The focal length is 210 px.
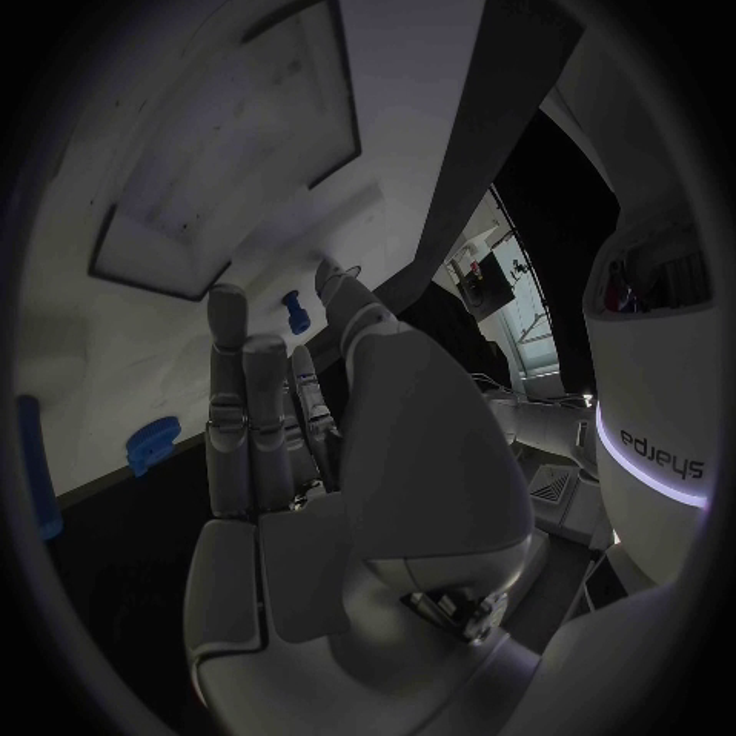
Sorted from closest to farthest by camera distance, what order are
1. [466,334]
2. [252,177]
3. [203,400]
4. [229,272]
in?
[252,177], [229,272], [203,400], [466,334]

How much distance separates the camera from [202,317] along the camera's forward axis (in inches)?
3.30

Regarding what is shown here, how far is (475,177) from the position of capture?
13.3 centimetres

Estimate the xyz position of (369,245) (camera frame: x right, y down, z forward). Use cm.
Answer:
(0.1, -6.8, 13.5)

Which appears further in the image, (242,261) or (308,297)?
(308,297)

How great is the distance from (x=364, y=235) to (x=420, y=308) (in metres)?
1.329

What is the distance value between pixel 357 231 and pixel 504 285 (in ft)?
5.700

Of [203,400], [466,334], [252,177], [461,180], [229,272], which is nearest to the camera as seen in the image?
[252,177]

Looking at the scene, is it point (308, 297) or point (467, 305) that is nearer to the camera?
point (308, 297)

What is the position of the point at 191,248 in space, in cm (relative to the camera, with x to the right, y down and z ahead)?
(-4.5, -2.5, 3.8)

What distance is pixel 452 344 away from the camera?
1.390 metres

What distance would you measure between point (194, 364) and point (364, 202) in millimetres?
131

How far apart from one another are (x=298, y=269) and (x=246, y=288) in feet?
0.099

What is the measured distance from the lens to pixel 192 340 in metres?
0.091

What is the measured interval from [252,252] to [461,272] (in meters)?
1.825

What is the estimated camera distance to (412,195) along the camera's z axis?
111 millimetres

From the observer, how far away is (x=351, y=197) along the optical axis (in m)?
0.080

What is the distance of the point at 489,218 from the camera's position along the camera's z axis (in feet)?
4.468

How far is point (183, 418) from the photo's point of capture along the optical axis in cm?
16.4

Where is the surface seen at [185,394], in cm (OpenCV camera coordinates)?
(-14.5, 1.7, 12.6)

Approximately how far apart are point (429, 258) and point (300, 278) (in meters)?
0.237

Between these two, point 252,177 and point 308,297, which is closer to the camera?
point 252,177

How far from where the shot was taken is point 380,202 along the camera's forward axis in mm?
97
